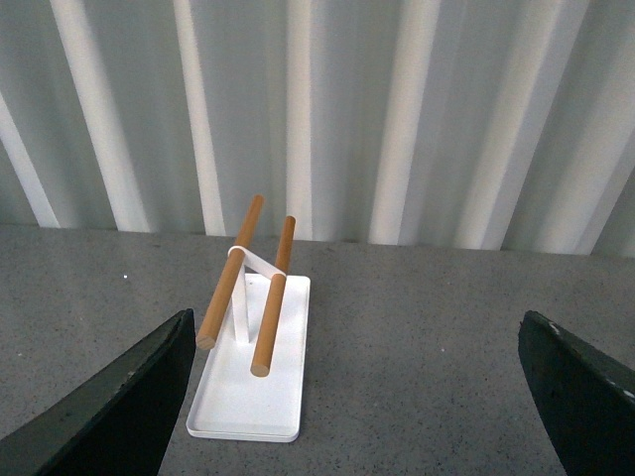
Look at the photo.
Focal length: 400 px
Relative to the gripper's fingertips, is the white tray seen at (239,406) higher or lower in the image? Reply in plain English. The white tray seen at (239,406) is lower in the image.
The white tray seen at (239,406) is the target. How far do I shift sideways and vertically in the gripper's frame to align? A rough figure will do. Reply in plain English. It's 3 inches to the left and 11 inches down in the gripper's frame.
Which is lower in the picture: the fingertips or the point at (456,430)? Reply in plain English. The point at (456,430) is lower in the picture.
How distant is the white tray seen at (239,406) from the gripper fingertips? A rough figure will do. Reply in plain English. 14 inches away.
